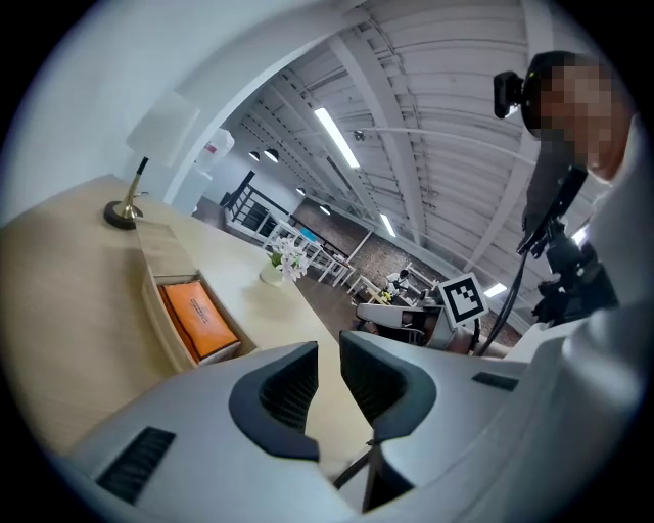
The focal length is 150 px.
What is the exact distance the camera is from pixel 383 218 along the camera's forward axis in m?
4.262

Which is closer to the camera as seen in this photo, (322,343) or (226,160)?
(322,343)

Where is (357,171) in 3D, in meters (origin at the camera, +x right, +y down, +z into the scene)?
(0.727, -2.300, 3.631)

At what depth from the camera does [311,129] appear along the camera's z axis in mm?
2556

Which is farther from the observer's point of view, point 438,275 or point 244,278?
point 438,275

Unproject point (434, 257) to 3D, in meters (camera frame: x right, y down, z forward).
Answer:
(3.319, -0.059, 4.287)

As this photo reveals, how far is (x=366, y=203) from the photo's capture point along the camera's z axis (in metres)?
4.550

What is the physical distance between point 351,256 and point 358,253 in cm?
25.7

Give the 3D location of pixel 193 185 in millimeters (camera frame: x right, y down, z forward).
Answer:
(-1291, -712, 1104)

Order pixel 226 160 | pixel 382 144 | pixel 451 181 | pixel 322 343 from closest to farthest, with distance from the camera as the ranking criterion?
pixel 322 343 < pixel 451 181 < pixel 382 144 < pixel 226 160

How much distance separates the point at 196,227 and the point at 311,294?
2.498 meters

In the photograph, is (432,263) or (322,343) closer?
(322,343)

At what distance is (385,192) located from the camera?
144.17 inches

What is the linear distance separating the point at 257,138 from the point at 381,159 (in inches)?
170.46

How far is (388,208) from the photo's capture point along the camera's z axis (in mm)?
4313

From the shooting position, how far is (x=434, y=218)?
10.445 feet

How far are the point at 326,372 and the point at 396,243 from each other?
4947 mm

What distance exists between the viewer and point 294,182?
5328mm

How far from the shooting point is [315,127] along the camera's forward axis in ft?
8.336

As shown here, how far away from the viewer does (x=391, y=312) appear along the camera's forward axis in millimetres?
195

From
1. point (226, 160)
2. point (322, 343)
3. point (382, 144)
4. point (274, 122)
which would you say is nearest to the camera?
point (322, 343)

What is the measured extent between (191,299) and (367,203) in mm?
4903

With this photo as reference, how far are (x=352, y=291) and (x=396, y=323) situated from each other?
4649 millimetres
